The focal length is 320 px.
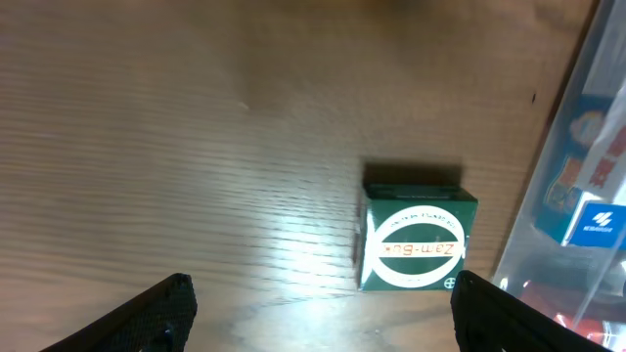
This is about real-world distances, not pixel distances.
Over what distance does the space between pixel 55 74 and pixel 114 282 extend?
132mm

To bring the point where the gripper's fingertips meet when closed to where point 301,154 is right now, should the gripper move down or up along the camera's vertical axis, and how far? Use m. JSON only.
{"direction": "up", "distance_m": 0.047}

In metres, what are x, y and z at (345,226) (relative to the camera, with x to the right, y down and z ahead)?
(0.020, 0.032, 0.207)

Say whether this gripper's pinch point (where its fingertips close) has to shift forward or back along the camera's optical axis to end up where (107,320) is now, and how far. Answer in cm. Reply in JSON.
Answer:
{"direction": "back", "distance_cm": 3.0}

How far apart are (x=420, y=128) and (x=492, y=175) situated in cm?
5.9

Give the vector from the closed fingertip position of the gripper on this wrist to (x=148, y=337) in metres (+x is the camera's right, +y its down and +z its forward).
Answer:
(-0.038, 0.004, -0.022)

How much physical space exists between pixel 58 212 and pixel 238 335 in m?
0.144

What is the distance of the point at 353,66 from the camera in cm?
17.2

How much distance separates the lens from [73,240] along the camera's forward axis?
0.648ft

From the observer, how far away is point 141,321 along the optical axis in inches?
2.77

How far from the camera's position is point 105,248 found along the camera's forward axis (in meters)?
0.201

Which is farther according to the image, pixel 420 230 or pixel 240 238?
pixel 240 238

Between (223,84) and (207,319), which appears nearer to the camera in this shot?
(223,84)

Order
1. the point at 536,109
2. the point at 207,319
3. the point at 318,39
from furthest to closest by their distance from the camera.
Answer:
the point at 207,319, the point at 536,109, the point at 318,39

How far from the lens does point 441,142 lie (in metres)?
0.191

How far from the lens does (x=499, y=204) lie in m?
0.208

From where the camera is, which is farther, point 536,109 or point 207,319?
point 207,319

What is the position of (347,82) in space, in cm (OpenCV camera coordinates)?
(1.8, -5.2, 17.5)

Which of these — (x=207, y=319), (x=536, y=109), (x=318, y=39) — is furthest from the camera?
(x=207, y=319)

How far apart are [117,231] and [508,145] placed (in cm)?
24.8

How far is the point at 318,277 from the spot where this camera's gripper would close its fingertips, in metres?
0.128

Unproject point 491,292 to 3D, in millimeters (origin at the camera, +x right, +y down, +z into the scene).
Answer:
(40, 26, 72)

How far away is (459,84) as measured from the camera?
18.0 centimetres

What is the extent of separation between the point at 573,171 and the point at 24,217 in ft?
1.061

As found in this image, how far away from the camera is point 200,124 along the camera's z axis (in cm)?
17.8

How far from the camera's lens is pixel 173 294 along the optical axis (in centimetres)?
8.5

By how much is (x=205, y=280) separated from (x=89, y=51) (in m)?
0.150
